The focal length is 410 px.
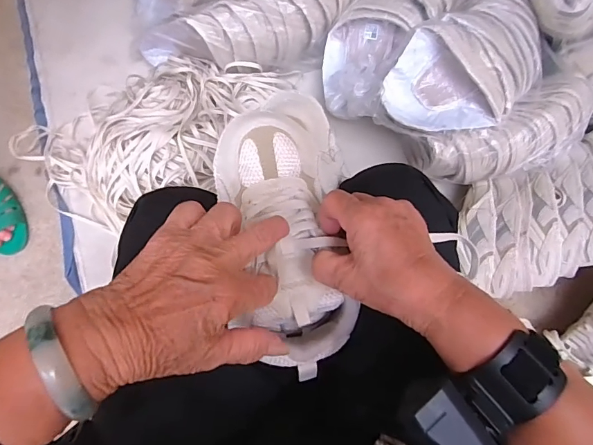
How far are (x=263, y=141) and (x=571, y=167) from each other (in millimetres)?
605

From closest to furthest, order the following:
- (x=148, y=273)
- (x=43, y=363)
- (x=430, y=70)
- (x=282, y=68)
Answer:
1. (x=43, y=363)
2. (x=148, y=273)
3. (x=430, y=70)
4. (x=282, y=68)

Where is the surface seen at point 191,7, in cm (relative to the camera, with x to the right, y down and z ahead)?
(-18.2, -37.5, 69.3)

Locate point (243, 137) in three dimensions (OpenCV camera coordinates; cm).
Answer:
(-4.6, -7.7, 36.2)

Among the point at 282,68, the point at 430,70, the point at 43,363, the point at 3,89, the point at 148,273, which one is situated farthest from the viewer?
the point at 3,89

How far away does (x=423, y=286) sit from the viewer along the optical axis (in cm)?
26.3

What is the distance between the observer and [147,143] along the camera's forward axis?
667 millimetres

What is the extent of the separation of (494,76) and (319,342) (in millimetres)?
503

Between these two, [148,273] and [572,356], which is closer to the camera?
[148,273]

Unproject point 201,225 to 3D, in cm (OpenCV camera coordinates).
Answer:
(-6.3, 0.0, 28.4)

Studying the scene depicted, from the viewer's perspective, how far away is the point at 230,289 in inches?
10.34

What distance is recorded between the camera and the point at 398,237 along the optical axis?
27.9cm

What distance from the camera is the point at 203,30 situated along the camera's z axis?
66.5cm

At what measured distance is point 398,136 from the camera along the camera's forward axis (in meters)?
0.771

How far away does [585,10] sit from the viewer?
0.621m

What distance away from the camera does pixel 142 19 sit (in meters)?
0.762

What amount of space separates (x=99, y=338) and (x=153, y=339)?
28 mm

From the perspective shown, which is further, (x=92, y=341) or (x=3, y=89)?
(x=3, y=89)

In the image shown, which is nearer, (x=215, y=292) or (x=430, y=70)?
(x=215, y=292)

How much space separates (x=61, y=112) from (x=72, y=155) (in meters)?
0.090

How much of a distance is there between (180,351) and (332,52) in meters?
0.646

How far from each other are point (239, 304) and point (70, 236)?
25.97 inches

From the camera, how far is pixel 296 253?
343 millimetres
